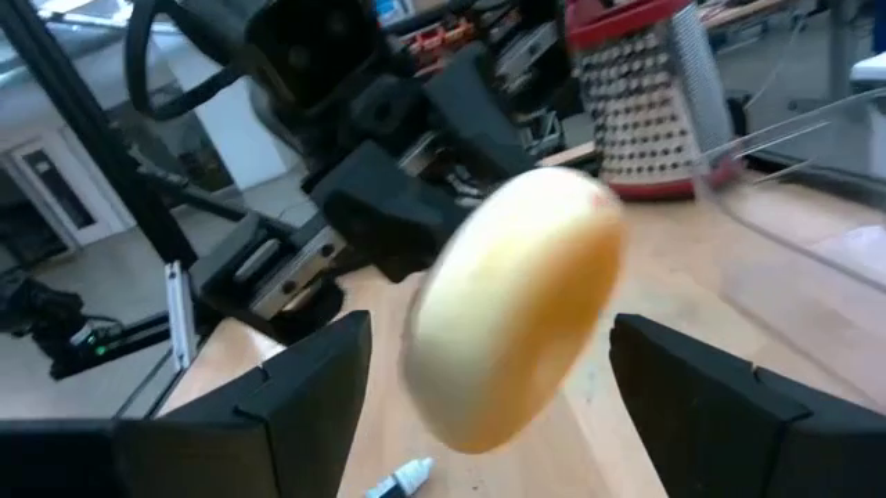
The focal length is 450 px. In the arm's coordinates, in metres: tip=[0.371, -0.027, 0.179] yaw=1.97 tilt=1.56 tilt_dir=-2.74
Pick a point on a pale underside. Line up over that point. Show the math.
Pale underside: pixel (519, 305)
Going straight down, the gripper lands at: (488, 328)
Error right in the image ≈ 0.009 m
Error up in the image ≈ -0.012 m, ignoring height (the point only appears above the landing spot because of the viewpoint)
Image right, in the arm's axes = (cos(yaw), sin(yaw)) = (cos(1.97), sin(1.97)) = (-0.389, 0.921)
Image up, in the arm's axes = (-sin(yaw), cos(yaw)) = (-0.921, -0.389)
Move = error right × image right + error up × image up = 0.009 × (-0.389, 0.921) + (-0.012) × (-0.921, -0.389) = (0.008, 0.013) m
Target = tip + move = (0.371, -0.027) + (0.008, 0.013) = (0.379, -0.014) m
Distance to move = √(0.008² + 0.013²) = 0.015 m
Already lined up (within 0.02 m)? 0.015 < 0.02, so yes
